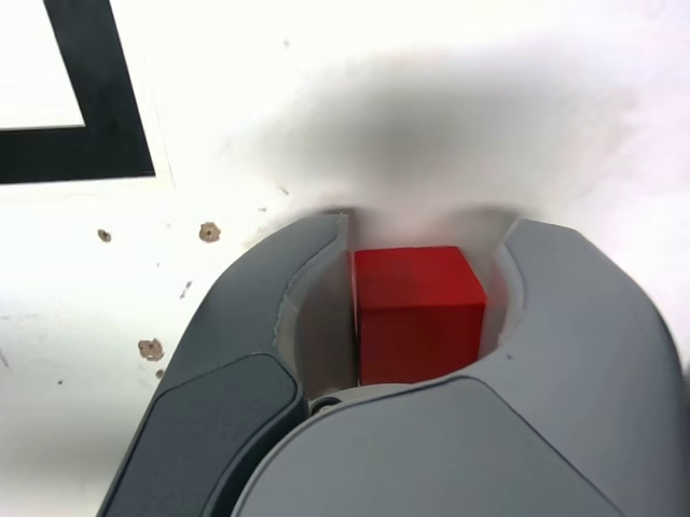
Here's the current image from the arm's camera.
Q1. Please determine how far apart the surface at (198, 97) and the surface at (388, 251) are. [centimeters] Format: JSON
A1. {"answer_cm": 8.4}

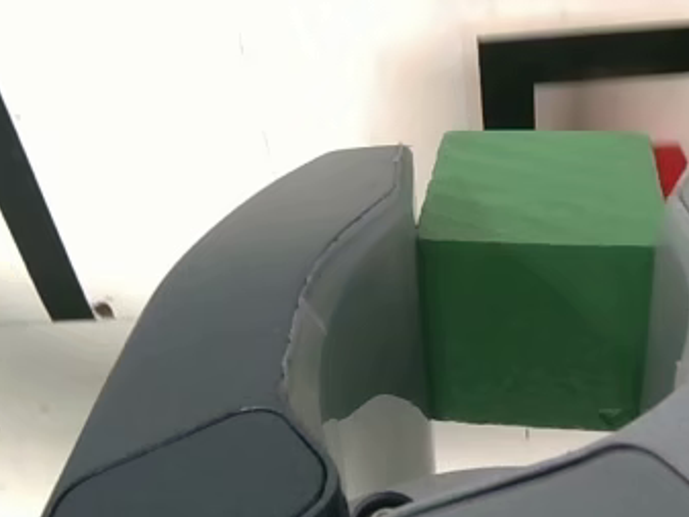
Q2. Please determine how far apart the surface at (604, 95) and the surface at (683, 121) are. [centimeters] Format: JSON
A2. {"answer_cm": 3.0}

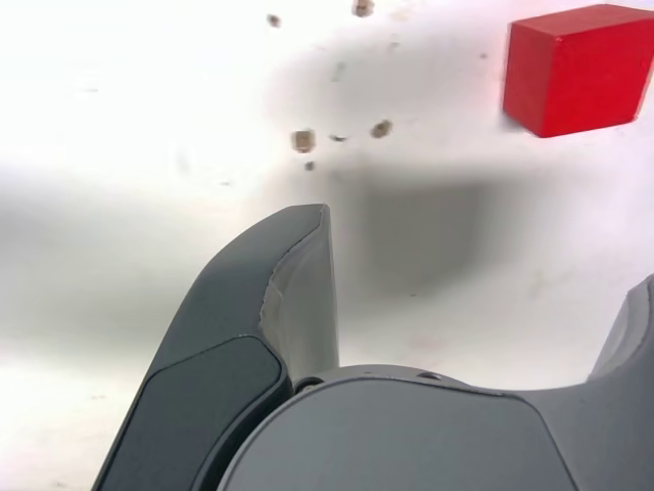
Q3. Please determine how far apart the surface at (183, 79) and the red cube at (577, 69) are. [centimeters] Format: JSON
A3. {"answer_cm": 16.5}

